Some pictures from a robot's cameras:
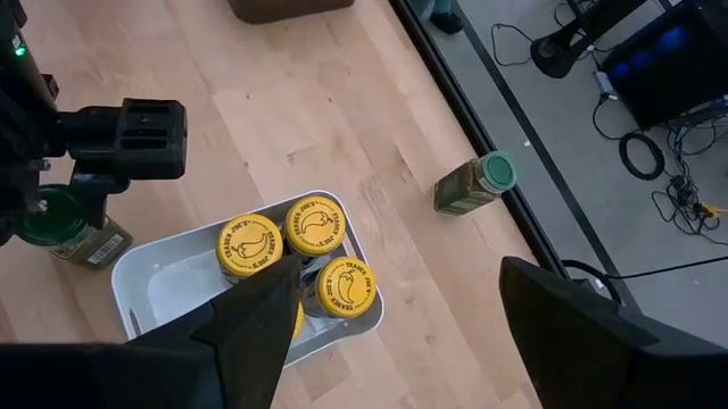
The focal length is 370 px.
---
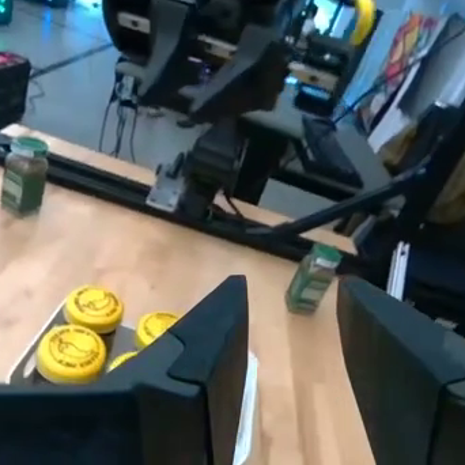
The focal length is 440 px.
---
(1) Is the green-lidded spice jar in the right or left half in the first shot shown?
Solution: Right.
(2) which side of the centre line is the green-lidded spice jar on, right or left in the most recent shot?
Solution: Left.
